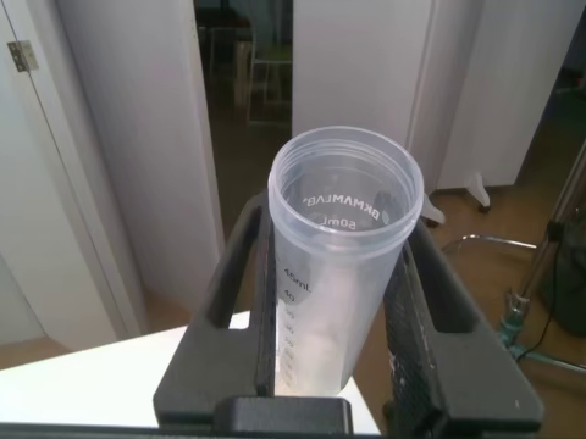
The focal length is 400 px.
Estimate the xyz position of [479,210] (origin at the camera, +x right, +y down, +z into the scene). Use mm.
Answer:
(817, -40, 1733)

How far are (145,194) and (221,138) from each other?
4.566 feet

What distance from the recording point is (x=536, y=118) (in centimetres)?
165.1

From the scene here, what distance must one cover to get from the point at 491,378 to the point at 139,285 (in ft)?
4.071

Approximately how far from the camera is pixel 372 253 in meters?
0.093

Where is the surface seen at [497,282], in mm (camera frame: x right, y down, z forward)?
(723, 223, 1392)

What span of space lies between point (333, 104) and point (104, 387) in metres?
1.077

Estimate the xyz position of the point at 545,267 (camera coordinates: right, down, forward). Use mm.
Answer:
(540, 103, 841)

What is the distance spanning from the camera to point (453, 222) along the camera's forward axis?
166.1 cm

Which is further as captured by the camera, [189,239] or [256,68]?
[256,68]

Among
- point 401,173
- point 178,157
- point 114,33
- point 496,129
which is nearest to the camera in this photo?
point 401,173

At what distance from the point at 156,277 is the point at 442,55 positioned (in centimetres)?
113.0

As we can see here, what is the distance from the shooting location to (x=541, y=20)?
1.408 meters

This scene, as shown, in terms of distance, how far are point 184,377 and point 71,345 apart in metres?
1.317

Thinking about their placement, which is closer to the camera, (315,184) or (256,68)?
(315,184)

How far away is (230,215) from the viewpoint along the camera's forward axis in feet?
5.778

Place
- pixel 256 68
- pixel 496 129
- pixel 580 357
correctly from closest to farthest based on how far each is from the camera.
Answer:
1. pixel 580 357
2. pixel 496 129
3. pixel 256 68

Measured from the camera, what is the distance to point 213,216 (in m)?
0.995

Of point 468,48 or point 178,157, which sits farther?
point 468,48

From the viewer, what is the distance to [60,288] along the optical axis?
97.1 cm

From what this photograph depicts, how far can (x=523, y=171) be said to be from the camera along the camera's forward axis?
6.597 feet

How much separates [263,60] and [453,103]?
1.528m

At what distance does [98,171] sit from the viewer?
0.863 metres
